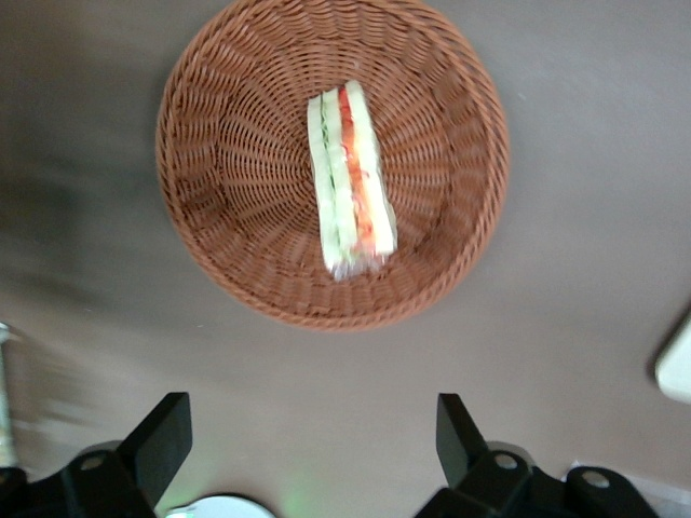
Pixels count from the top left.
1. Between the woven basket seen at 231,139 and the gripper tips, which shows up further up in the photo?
the woven basket seen at 231,139
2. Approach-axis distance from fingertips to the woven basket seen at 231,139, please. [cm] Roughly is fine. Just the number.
24
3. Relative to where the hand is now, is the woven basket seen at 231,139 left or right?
left
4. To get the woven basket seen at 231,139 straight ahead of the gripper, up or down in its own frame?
up
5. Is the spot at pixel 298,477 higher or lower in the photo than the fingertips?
lower
